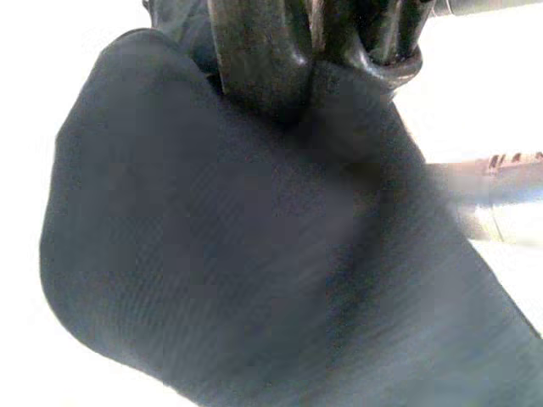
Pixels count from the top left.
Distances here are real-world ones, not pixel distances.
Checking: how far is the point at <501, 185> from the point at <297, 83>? 284 mm
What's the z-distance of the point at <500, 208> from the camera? 274 mm
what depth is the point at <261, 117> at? 65 mm
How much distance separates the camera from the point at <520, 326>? 82 mm
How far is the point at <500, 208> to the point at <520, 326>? 231 mm
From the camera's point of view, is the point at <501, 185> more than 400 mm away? no
